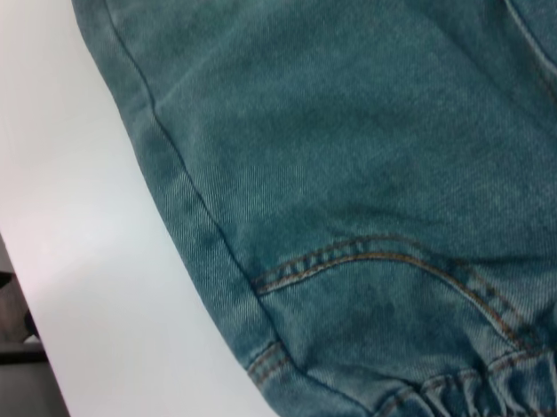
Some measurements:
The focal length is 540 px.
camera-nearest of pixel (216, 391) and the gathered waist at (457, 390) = gathered waist at (457, 390)
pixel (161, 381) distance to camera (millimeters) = 246
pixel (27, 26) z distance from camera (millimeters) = 321
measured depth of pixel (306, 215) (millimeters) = 216
